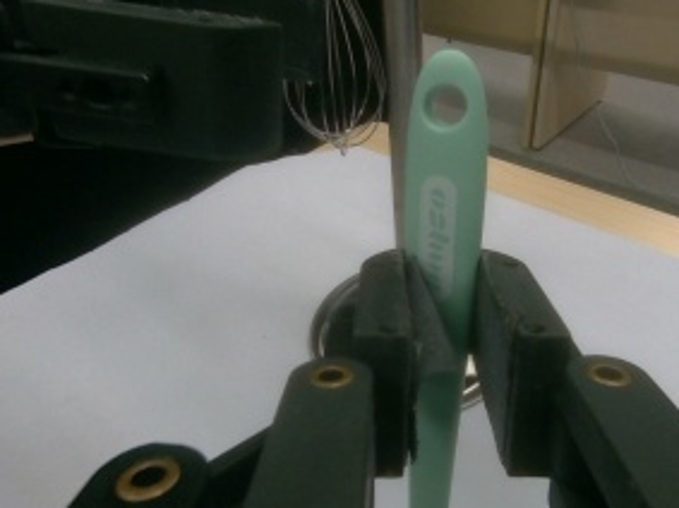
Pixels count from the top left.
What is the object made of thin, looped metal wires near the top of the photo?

It is a wire whisk.

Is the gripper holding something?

Yes, it is.

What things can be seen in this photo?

A dark gripper, a mint-green utensil handle, a wire whisk, a metal pole with a round base, a white tabletop and some wooden furniture are in view.

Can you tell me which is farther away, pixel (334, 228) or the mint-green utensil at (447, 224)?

Pixel (334, 228) is further away.

